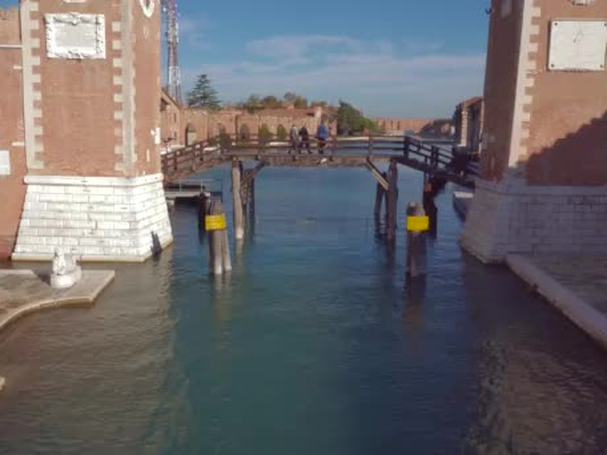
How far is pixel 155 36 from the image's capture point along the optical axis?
19810 mm

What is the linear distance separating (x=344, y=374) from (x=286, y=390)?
1.16 m

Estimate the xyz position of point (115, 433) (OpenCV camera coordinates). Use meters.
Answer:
(-2.63, 2.87, 8.16)

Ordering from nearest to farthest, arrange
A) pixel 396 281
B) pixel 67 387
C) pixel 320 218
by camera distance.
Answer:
pixel 67 387 < pixel 396 281 < pixel 320 218

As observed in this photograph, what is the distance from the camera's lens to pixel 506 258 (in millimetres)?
17270

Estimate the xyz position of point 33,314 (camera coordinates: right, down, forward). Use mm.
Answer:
(-5834, 1889, 12709)

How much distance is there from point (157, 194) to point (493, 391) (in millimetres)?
13434

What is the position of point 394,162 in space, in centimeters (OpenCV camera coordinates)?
(359, -254, 2274)

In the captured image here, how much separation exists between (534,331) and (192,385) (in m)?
7.11

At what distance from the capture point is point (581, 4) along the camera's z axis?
640 inches

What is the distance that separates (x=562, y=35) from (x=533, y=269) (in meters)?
6.83

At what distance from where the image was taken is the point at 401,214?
29704 millimetres

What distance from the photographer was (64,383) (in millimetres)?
9632

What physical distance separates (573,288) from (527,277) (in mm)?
1787

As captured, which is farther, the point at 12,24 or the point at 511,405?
the point at 12,24

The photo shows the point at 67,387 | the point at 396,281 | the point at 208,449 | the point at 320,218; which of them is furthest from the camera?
the point at 320,218

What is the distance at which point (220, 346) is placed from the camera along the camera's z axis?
11.5 meters

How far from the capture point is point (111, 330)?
474 inches

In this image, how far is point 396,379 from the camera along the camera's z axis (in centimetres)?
993

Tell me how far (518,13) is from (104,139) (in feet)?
41.5

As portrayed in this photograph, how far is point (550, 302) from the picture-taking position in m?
13.6

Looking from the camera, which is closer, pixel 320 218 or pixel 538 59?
pixel 538 59
